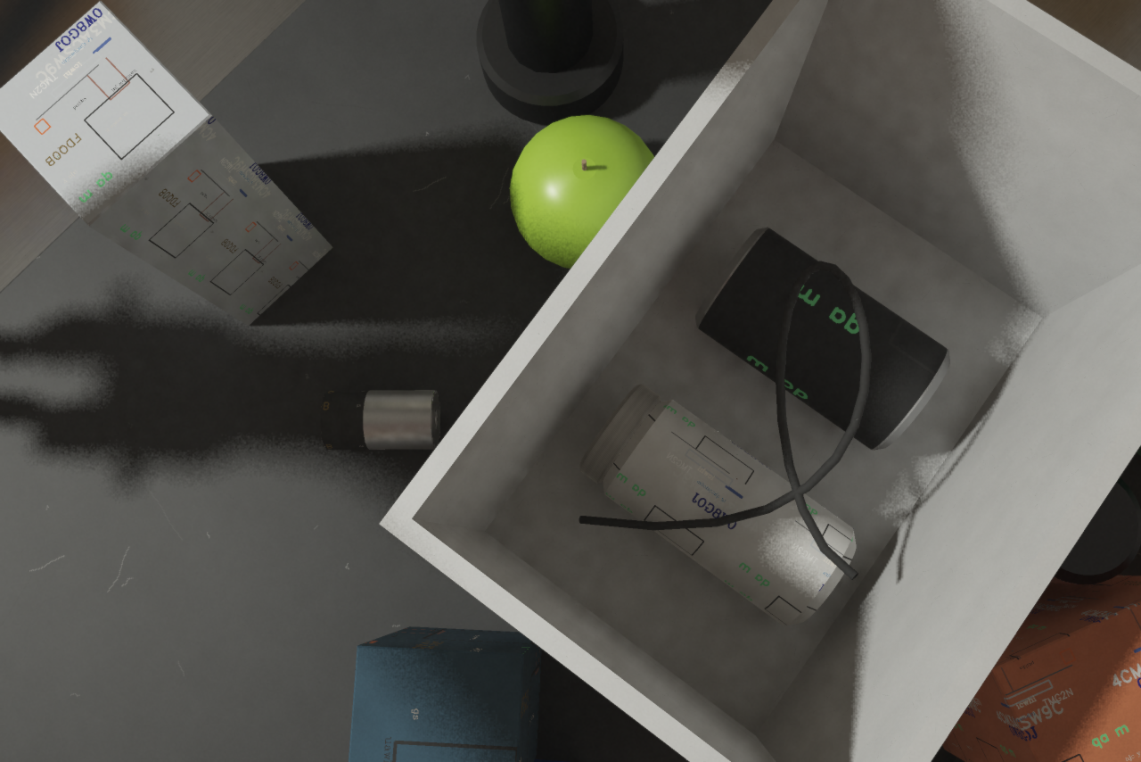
**Question:** Tell me how far into the scene the can near column 822, row 339 sits, measured from the camera. I need it in centimeters. Round it. Say it as you would aloud.
**Answer:** fifty-three centimetres

**Question:** Tell me how far into the scene the battery near column 381, row 419 sits, measured from the camera. I need it in centimeters. Round it. Say it as you would aloud.
**Answer:** fifty-seven centimetres

**Question:** Tell me how far into the scene the box near column 155, row 168 sits, measured from the camera. I need it in centimeters. Round it. Say it as you would aloud.
**Answer:** forty-three centimetres

**Question:** Tell me how far into the scene point column 882, row 125 sits, measured from the camera. I need it in centimeters. Round it. Say it as you would aloud.
**Answer:** fifty-three centimetres

**Question:** Tell me how far into the scene point column 505, row 160 sits, measured from the camera. I need it in centimeters. Round it. Say it as you would aloud.
**Answer:** sixty-three centimetres

